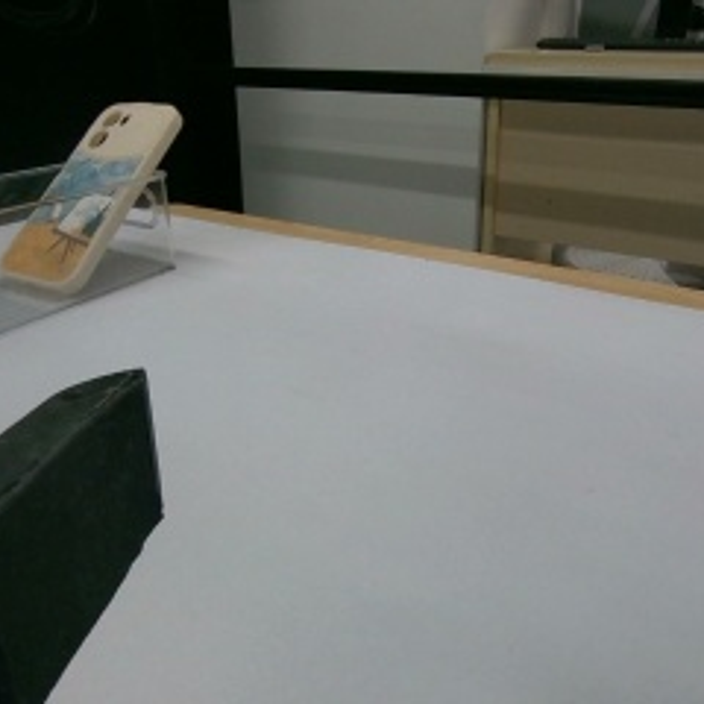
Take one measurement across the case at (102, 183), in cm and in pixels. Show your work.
Actual span ≈ 16.7 cm
Opposite edges: (33, 286), (157, 104)
Apparent span = √((157 − 33)² + (286 − 104)²) = 220 px
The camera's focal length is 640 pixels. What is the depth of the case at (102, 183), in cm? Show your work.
Distance from the camera = focal length × actual span ÷ apparent span = 640 × 16.7 ÷ 220 = 48.6 cm
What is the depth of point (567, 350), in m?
0.368
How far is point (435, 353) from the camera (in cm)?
36.6
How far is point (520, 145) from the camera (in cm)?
148.6
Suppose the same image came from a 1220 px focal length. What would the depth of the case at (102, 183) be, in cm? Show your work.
Distance from the camera = focal length × actual span ÷ apparent span = 1220 × 16.7 ÷ 220 = 92.6 cm
